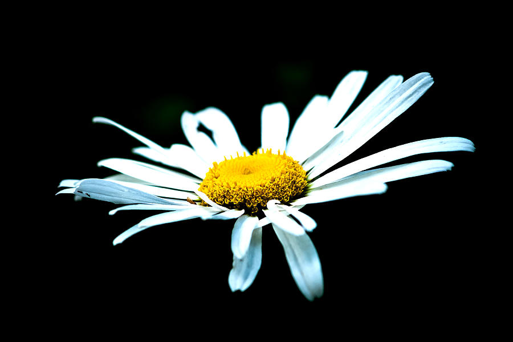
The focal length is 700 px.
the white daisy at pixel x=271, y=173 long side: 2.8 in.
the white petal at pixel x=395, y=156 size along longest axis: 1.0 in.
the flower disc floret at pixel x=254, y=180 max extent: 0.7 in.
